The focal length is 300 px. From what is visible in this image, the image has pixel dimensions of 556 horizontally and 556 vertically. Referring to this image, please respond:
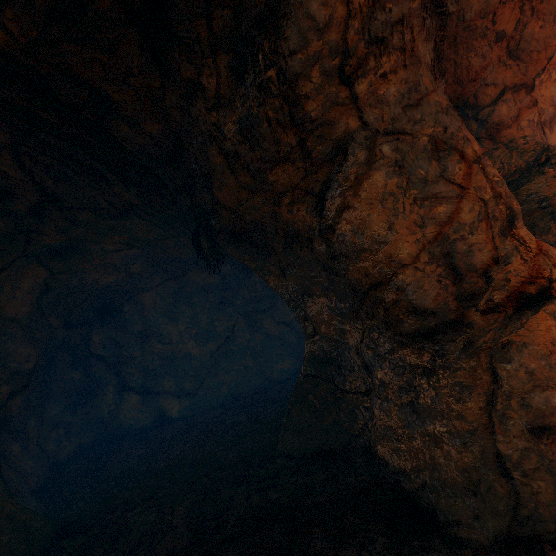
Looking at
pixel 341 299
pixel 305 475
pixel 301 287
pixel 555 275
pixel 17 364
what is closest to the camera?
pixel 555 275

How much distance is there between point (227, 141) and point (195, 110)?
1.84 feet

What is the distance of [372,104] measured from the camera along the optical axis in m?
2.56

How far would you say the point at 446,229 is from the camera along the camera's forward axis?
103 inches

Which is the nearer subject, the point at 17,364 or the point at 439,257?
the point at 439,257

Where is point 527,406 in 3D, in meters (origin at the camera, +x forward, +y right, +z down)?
(2.21, 1.83, 0.94)

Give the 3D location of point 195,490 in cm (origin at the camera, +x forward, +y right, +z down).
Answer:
(419, -114, 292)

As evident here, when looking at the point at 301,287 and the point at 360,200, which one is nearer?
the point at 360,200

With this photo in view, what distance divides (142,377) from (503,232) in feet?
31.8

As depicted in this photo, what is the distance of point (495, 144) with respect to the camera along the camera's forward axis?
3.74 m

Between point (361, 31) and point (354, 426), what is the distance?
4153 millimetres

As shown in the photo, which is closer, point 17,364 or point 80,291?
point 17,364

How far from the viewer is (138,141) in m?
4.26

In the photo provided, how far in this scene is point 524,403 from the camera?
2.22 m

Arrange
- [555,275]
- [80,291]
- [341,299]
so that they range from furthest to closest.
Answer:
[80,291]
[341,299]
[555,275]

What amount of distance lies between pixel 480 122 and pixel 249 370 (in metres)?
8.25

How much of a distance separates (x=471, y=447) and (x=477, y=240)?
163 cm

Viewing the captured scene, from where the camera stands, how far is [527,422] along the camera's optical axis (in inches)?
85.6

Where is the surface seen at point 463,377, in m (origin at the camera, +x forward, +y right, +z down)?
(2.45, 1.52, 0.81)

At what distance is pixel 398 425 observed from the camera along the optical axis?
115 inches

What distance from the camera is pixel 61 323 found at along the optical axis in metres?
7.03

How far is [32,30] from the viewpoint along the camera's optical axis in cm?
234

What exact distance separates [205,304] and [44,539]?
22.1 feet
